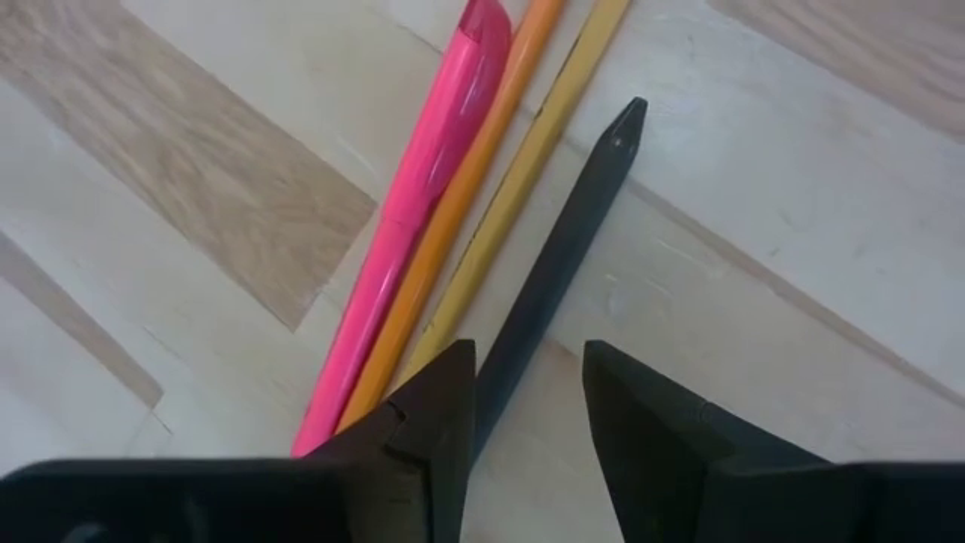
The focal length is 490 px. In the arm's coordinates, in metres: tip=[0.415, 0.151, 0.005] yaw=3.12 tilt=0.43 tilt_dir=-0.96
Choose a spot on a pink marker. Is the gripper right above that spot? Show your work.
Pink marker: pixel (422, 211)
Spot straight below the gripper: (540, 346)
Gap right in the picture: about -0.030 m
Gap up in the picture: about 0.034 m
Picture right, in the arm's axes = (cos(yaw), sin(yaw)) = (cos(3.12), sin(3.12)) = (-1.000, 0.022)
Picture up, in the arm's axes = (-sin(yaw), cos(yaw)) = (-0.022, -1.000)
Move = gap right * picture right + gap up * picture up = -0.030 * (-1.000, 0.022) + 0.034 * (-0.022, -1.000) = (0.029, -0.035) m
Target = tip + move = (0.415, 0.151) + (0.029, -0.035) = (0.444, 0.116) m
Distance to move = sqrt(0.029^2 + (-0.035)^2) = 0.045 m
Lined up (within 0.02 m)? 0.045 >= 0.02, so no
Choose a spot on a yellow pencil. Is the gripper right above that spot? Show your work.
Yellow pencil: pixel (537, 166)
Spot straight below the gripper: (540, 346)
Gap right in the picture: about -0.001 m
Gap up in the picture: about 0.046 m
Picture right, in the arm's axes = (cos(yaw), sin(yaw)) = (cos(3.12), sin(3.12)) = (-1.000, 0.022)
Picture up, in the arm's axes = (-sin(yaw), cos(yaw)) = (-0.022, -1.000)
Move = gap right * picture right + gap up * picture up = -0.001 * (-1.000, 0.022) + 0.046 * (-0.022, -1.000) = (0.000, -0.046) m
Target = tip + move = (0.415, 0.151) + (0.000, -0.046) = (0.415, 0.105) m
Distance to move = sqrt(0.000^2 + (-0.046)^2) = 0.046 m
Lined up (within 0.02 m)? 0.046 >= 0.02, so no
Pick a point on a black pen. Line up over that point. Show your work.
Black pen: pixel (558, 272)
Spot straight below the gripper: (540, 346)
Gap right in the picture: about 0.005 m
Gap up in the picture: about 0.019 m
Picture right, in the arm's axes = (cos(yaw), sin(yaw)) = (cos(3.12), sin(3.12)) = (-1.000, 0.022)
Picture up, in the arm's axes = (-sin(yaw), cos(yaw)) = (-0.022, -1.000)
Move = gap right * picture right + gap up * picture up = 0.005 * (-1.000, 0.022) + 0.019 * (-0.022, -1.000) = (-0.005, -0.019) m
Target = tip + move = (0.415, 0.151) + (-0.005, -0.019) = (0.410, 0.132) m
Distance to move = sqrt((-0.005)^2 + (-0.019)^2) = 0.01965 m
Lined up to begin with (within 0.02 m)? 0.01965 < 0.02, so yes
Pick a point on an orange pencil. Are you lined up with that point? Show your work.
Orange pencil: pixel (472, 166)
Spot straight below the gripper: (540, 346)
Gap right in the picture: about -0.018 m
Gap up in the picture: about 0.047 m
Picture right, in the arm's axes = (cos(yaw), sin(yaw)) = (cos(3.12), sin(3.12)) = (-1.000, 0.022)
Picture up, in the arm's axes = (-sin(yaw), cos(yaw)) = (-0.022, -1.000)
Move = gap right * picture right + gap up * picture up = -0.018 * (-1.000, 0.022) + 0.047 * (-0.022, -1.000) = (0.017, -0.047) m
Target = tip + move = (0.415, 0.151) + (0.017, -0.047) = (0.432, 0.104) m
Distance to move = sqrt(0.017^2 + (-0.047)^2) = 0.050 m
Lined up (within 0.02 m)? 0.050 >= 0.02, so no
